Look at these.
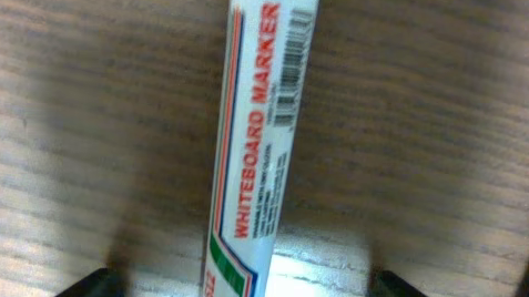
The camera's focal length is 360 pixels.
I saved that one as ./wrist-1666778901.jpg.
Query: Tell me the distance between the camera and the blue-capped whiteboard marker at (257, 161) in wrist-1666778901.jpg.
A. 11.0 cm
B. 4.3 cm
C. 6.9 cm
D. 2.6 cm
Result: C. 6.9 cm
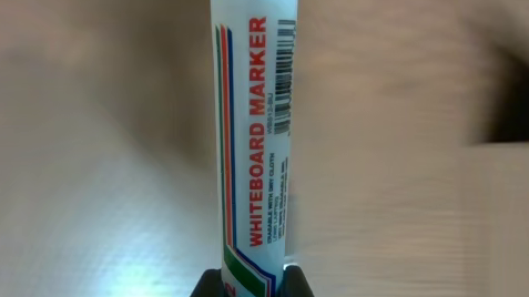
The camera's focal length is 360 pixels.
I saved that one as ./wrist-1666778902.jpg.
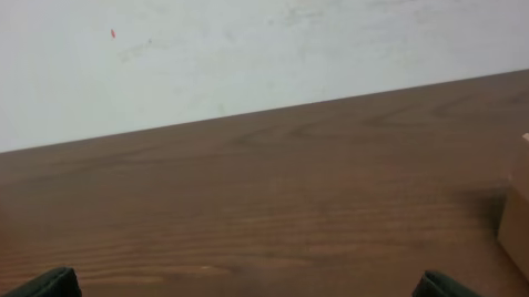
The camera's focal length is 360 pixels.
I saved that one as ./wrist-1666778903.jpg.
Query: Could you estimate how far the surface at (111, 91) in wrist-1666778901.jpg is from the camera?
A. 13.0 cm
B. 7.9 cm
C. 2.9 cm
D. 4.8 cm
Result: B. 7.9 cm
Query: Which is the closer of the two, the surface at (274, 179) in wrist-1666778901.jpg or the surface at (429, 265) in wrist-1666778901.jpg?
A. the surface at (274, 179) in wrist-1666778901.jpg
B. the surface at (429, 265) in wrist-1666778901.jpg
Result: A. the surface at (274, 179) in wrist-1666778901.jpg
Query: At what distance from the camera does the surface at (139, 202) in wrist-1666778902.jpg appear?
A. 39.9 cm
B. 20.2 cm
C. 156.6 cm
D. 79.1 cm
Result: B. 20.2 cm
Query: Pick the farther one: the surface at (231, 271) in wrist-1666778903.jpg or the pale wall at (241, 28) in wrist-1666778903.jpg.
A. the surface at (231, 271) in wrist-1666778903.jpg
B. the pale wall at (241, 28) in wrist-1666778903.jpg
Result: B. the pale wall at (241, 28) in wrist-1666778903.jpg
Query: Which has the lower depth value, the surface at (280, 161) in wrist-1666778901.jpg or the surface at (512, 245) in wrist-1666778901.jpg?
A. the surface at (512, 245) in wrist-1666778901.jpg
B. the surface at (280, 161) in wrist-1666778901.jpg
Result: B. the surface at (280, 161) in wrist-1666778901.jpg
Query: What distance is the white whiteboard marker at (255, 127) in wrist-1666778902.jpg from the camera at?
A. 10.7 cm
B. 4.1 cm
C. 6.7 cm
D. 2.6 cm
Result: C. 6.7 cm
